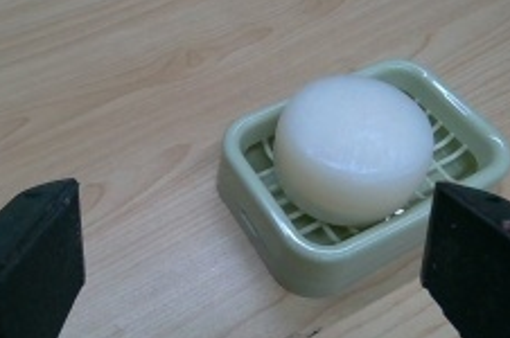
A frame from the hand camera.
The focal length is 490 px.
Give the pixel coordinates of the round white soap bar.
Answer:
(353,149)
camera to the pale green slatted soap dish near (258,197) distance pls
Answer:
approximately 8.1 inches
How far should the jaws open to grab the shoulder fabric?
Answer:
shoulder fabric not found
